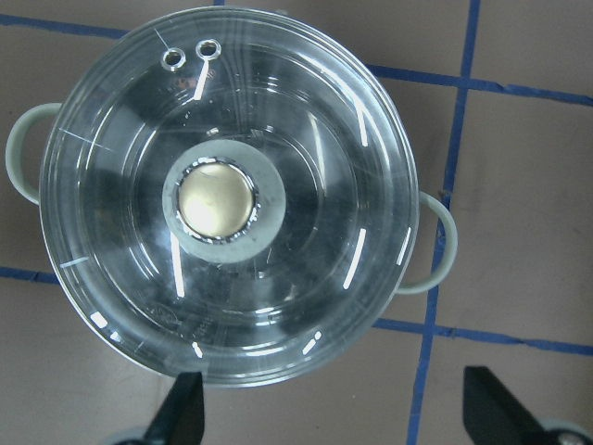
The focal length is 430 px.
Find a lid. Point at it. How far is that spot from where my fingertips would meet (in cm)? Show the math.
Where the fingertips would meet: pixel (330, 377), depth ≈ 16.0 cm
Lid: pixel (229, 189), depth ≈ 21.8 cm
Forward = object depth - fingertip depth = 21.8 - 16.0 = 5.8 cm
Right of the fingertips ≈ -4.7 cm
Down from the fingertips ≈ -7.4 cm
Total distance = √(forward² + right² + down²) = √(5.8² + (-4.7)² + (-7.4)²) = 10.5 cm
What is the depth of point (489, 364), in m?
0.42
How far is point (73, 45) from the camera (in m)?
0.41
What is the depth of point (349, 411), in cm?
41.9
